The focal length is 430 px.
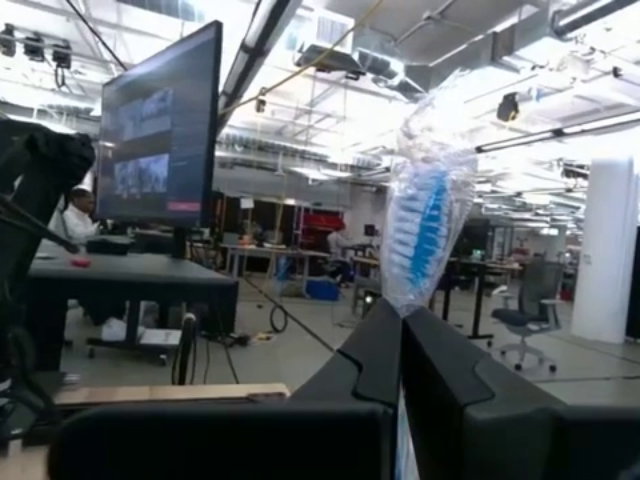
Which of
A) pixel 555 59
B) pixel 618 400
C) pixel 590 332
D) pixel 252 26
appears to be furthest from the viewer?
pixel 590 332

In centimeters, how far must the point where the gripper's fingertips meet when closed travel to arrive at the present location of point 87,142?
65.2

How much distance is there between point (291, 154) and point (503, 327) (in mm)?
3434

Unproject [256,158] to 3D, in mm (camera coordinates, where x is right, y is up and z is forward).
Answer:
(-793, 1048, 5612)

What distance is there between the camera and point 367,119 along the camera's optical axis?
5445 millimetres

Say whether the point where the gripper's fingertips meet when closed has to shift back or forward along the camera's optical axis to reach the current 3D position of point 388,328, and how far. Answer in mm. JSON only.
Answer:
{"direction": "back", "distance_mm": 23}

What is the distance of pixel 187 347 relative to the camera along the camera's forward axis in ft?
4.941

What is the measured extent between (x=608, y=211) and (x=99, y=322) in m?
5.585

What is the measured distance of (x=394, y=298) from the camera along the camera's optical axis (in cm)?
10.2

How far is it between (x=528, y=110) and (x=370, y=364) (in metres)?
5.406

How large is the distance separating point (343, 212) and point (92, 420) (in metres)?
5.863

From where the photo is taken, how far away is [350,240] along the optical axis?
5.875m

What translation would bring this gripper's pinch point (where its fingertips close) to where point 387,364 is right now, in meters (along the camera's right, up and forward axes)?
(-0.009, -0.001, -0.039)

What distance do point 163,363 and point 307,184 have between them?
3.144 meters

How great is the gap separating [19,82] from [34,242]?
19.311ft

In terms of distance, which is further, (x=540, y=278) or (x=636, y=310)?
(x=636, y=310)

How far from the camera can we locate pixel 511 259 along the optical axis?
518.3cm

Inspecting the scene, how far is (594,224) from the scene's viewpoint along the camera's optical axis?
5.093 meters

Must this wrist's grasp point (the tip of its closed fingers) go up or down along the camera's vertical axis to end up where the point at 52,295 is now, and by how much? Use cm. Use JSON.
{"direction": "down", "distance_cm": 9.4}

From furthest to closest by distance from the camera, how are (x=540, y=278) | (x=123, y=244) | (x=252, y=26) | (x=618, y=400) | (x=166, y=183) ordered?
(x=540, y=278) → (x=618, y=400) → (x=252, y=26) → (x=123, y=244) → (x=166, y=183)

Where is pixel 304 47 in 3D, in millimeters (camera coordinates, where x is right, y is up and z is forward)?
(-122, 1636, 3684)

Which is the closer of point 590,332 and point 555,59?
point 555,59

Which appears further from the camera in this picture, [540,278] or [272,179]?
[272,179]

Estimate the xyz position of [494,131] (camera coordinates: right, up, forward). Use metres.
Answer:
(2.184, 1.362, 5.226)

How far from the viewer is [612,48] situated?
3.547m

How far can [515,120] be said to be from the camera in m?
4.968

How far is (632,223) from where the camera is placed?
4.928 meters
